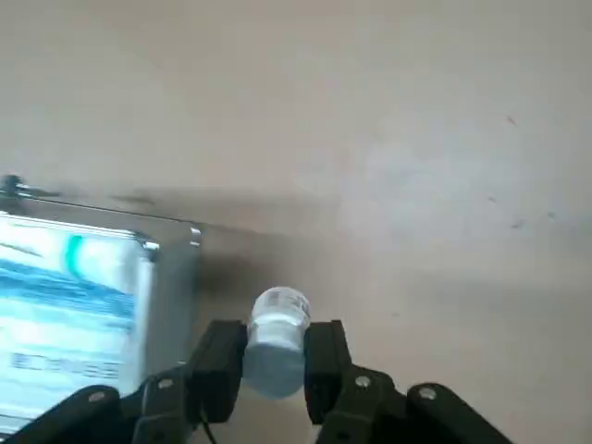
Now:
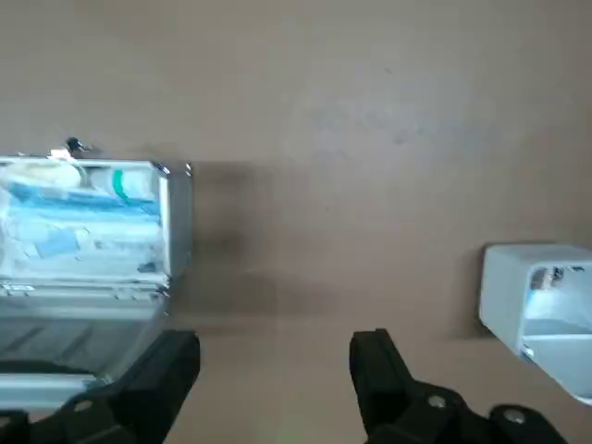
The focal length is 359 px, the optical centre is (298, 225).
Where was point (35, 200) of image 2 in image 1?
out of view
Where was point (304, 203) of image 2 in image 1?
[362, 302]
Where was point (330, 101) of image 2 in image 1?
[418, 157]
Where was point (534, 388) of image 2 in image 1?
out of view
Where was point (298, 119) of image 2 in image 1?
[367, 179]
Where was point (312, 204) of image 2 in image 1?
[373, 306]
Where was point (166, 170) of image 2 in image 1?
[153, 245]
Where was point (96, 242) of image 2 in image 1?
[20, 352]
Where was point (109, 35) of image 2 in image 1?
[111, 36]
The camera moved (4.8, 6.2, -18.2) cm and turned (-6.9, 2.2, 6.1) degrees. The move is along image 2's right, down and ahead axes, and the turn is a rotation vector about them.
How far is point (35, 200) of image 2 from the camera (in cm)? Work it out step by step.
Match in image 1: out of view, so can't triangulate
Estimated depth ≈ 45.1 cm
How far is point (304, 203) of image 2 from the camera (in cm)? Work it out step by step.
Match in image 1: (362, 302)
Lens distortion: small
Corrected for the turn = (362, 302) rotated by (6.9, -2.2, -6.1) degrees = (352, 251)
Disparity in x = 352 - 304 = 48 px
Pixels from centre = 352 - 298 = 54 px
Depth = (focal length × move right - pixels from centre × move ahead) / disparity = (359 × 4.8 - 54 × (-18.2)) / 48 = (1723.2 - (-982.8)) / 48 = 2706 / 48 = 56.4 cm
